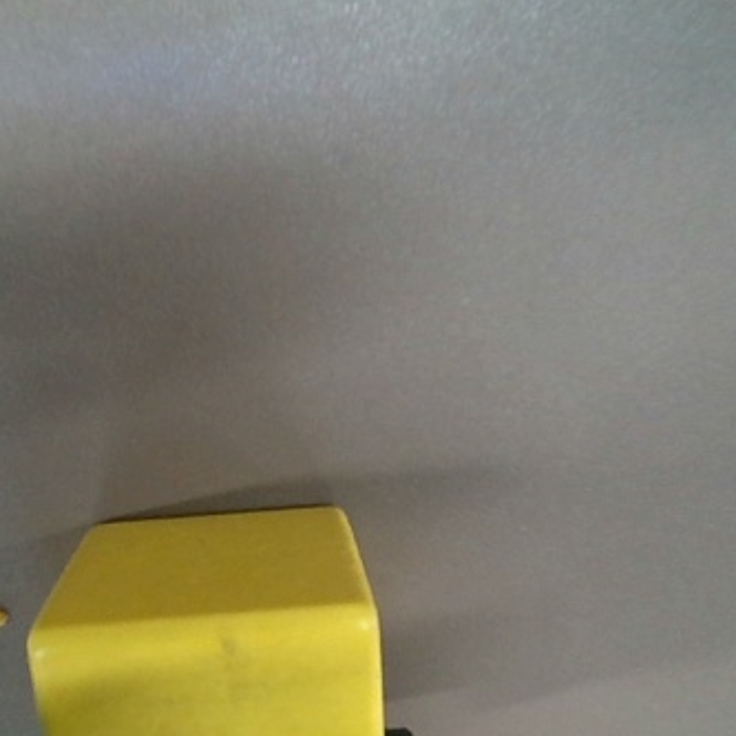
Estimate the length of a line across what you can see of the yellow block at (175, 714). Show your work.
Physical span: about 4.7 cm
Edge pixels: (45, 724), (380, 700)
Span in the image = sqrt((380 - 45)^2 + (724 - 700)^2) = 336 px
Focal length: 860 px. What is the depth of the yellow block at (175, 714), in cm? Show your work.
Distance = focal length * physical span / span in the image = 860 * 4.7 / 336 = 12.0 cm
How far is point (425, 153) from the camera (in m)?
0.146
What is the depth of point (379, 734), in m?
0.123
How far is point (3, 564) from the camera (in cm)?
17.3
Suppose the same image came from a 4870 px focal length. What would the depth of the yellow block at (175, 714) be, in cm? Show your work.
Distance = focal length * physical span / span in the image = 4870 * 4.7 / 336 = 68.1 cm
